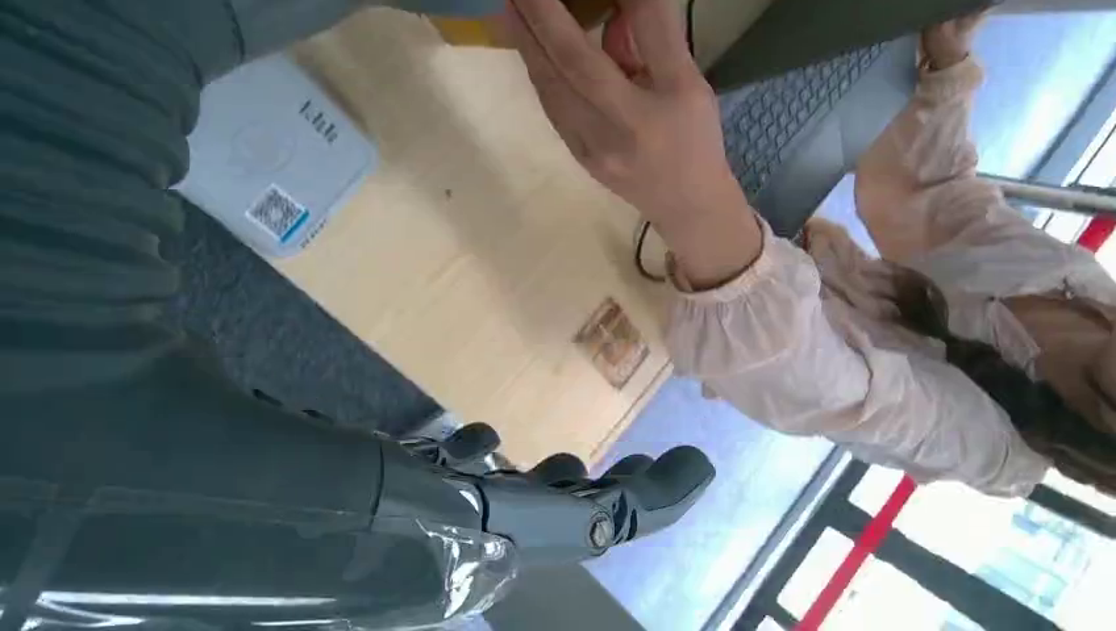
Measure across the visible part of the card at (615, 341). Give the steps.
Real size: about 5.5 cm
Edges: (591, 362), (635, 325)
Size in pixels = sqrt((635 - 591)^2 + (362 - 325)^2) = 57 px
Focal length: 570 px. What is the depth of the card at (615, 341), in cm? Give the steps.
Distance from the camera = focal length * real size / size in pixels = 570 * 5.5 / 57 = 55.0 cm
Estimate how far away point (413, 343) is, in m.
0.393
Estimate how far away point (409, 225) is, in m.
0.361
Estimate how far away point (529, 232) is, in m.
0.425
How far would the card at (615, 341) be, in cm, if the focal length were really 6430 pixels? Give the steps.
Distance from the camera = focal length * real size / size in pixels = 6430 * 5.5 / 57 = 620.4 cm
